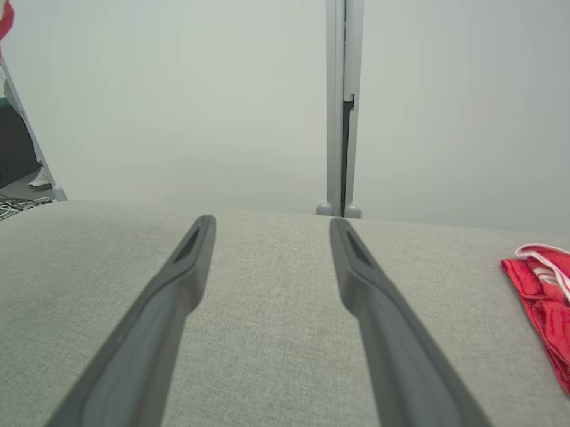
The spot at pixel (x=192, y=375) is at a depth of 22.0 cm.
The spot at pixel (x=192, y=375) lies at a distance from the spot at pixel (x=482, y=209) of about 66.4 cm.
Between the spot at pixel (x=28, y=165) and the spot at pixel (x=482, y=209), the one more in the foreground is the spot at pixel (x=482, y=209).
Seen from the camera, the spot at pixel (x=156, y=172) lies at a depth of 84.5 cm.
